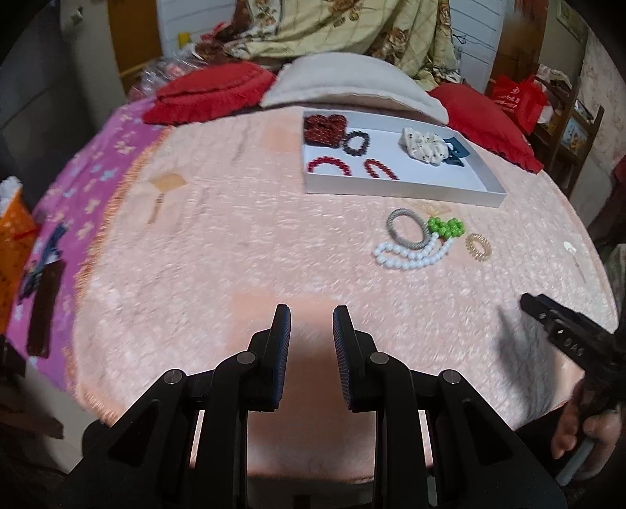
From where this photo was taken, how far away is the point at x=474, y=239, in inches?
around 11 inches
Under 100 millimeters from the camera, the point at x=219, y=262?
no
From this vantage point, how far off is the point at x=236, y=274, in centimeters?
around 23 centimeters
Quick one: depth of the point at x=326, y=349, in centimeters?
around 20 centimeters
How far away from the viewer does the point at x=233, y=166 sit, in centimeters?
around 33 centimeters
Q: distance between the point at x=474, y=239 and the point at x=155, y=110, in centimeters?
around 75 centimeters
